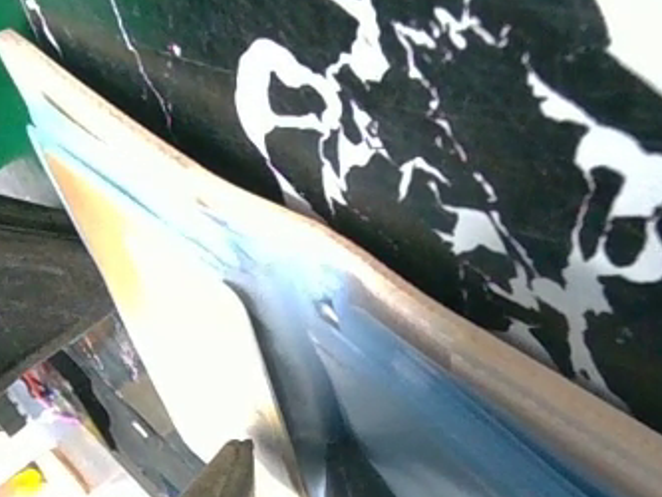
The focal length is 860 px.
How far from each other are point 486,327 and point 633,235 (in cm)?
2.7

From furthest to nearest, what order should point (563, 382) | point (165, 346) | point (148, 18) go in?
point (165, 346) → point (148, 18) → point (563, 382)

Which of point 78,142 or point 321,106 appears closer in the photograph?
point 321,106

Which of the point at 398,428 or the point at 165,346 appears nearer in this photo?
the point at 398,428

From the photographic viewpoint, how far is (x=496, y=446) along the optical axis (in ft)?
0.304

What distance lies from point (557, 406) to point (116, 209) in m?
0.086

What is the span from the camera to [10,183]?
23.2 centimetres

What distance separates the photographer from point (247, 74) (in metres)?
0.099

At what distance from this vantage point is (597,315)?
7.7 cm

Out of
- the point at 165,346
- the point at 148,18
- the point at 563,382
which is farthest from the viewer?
the point at 165,346

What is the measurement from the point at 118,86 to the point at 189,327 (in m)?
0.043

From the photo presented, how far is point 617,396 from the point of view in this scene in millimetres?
82

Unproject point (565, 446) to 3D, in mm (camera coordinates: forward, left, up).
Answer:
(83, -23, -19)

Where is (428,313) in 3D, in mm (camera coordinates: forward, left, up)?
(92, -10, -7)

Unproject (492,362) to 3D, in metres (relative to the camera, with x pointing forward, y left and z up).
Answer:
(0.087, -0.016, -0.012)

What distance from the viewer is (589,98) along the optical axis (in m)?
0.064

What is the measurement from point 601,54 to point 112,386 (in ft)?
0.962

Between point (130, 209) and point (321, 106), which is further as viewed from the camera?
point (130, 209)

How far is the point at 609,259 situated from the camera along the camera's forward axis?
72 millimetres

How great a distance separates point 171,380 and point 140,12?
8.9 centimetres

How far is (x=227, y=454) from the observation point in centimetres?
12.7

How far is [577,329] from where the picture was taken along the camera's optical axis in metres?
0.081

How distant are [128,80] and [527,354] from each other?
7.1 cm
